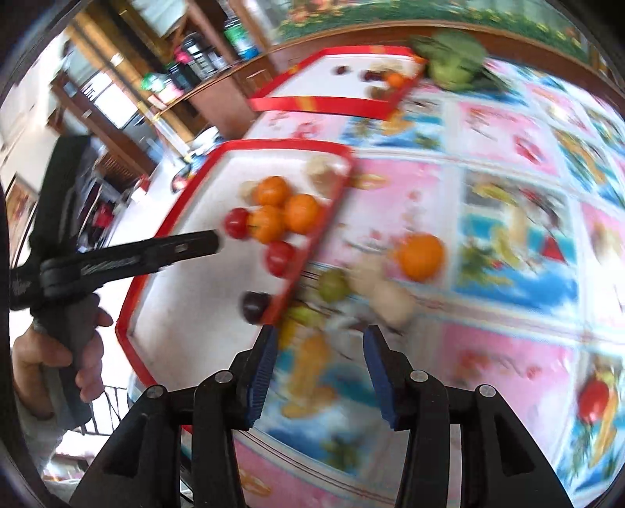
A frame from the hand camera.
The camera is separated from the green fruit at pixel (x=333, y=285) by 0.165 m.
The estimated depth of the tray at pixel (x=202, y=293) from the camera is 0.226 m.
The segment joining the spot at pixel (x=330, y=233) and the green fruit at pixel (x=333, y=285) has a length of 0.065 m.
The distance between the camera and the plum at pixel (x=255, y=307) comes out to 0.179 m.
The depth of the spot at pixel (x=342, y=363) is 0.164 m.
